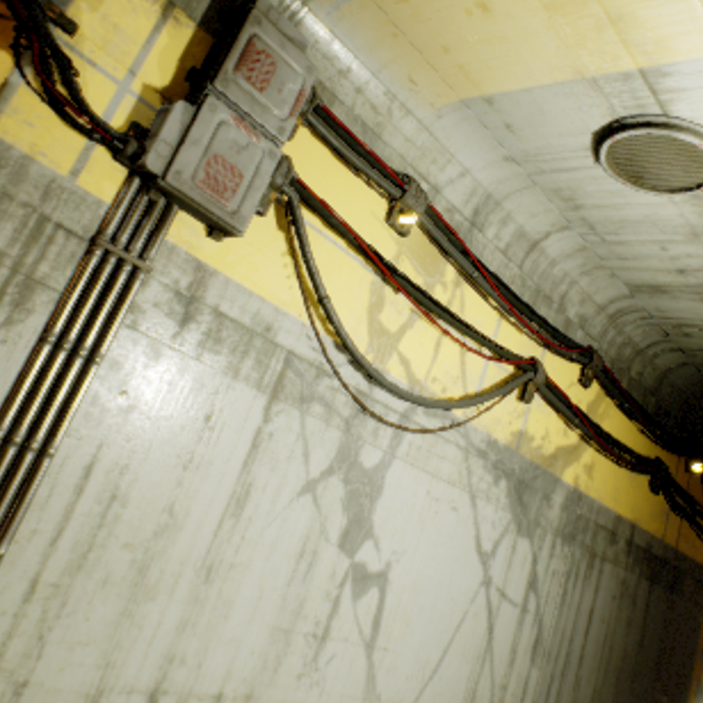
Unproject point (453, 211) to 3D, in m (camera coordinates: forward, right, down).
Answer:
(5.40, 0.79, -1.09)

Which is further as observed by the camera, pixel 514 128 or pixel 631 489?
pixel 631 489

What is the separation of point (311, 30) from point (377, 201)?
1184mm

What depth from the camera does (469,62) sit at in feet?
14.2

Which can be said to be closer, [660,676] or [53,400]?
[53,400]

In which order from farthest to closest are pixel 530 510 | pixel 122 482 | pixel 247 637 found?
pixel 530 510
pixel 247 637
pixel 122 482

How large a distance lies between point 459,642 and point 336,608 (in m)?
1.47

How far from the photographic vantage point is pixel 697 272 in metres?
5.83

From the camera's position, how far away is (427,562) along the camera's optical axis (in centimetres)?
558

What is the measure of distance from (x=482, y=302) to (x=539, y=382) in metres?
0.93

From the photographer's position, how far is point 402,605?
17.8 feet

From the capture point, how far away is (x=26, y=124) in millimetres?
3306

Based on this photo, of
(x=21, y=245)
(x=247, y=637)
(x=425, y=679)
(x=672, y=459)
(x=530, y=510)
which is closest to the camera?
(x=21, y=245)

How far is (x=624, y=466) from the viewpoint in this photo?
7.63 metres

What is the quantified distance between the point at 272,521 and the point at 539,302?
313cm

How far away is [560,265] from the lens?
633 centimetres

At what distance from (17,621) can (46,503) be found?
51cm

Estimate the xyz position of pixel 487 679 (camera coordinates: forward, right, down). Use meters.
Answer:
(6.24, 1.14, 2.60)

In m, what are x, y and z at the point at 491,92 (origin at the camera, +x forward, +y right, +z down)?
(4.52, 0.92, -1.70)

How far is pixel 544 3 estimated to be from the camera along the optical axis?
11.8ft

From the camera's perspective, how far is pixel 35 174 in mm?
3362

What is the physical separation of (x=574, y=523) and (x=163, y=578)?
14.2 feet

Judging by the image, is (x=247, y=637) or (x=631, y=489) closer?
(x=247, y=637)
